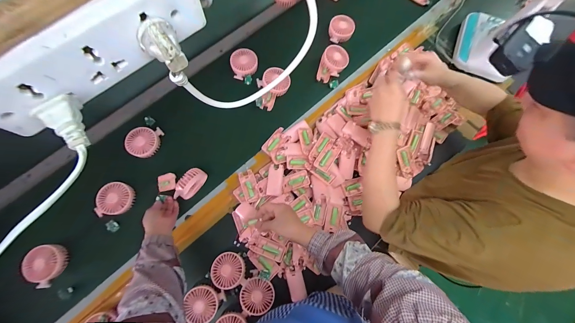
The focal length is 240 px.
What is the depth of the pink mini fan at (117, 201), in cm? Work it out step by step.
Edge pixels: (95, 198), (135, 198)
Physical span ≈ 11.0 cm
Span in pixels = 135 - 95 = 40 px
Depth = focal length · physical span / span in pixels = 240 · 11.0 / 40 = 66.0 cm
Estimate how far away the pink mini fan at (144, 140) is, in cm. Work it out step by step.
Edge pixels: (124, 142), (160, 142)
Physical span ≈ 10.9 cm
Span in pixels = 160 - 124 = 36 px
Depth = focal length · physical span / span in pixels = 240 · 10.9 / 36 = 72.7 cm
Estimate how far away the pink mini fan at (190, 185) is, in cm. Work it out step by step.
Edge pixels: (202, 170), (175, 198)
Physical span ≈ 10.8 cm
Span in pixels = √((202 - 175)² + (198 - 170)²) = 39 px
Depth = focal length · physical span / span in pixels = 240 · 10.8 / 39 = 66.5 cm
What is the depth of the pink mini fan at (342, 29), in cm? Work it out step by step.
Edge pixels: (341, 14), (341, 42)
Physical span ≈ 10.2 cm
Span in pixels = 42 - 14 = 28 px
Depth = focal length · physical span / span in pixels = 240 · 10.2 / 28 = 87.4 cm
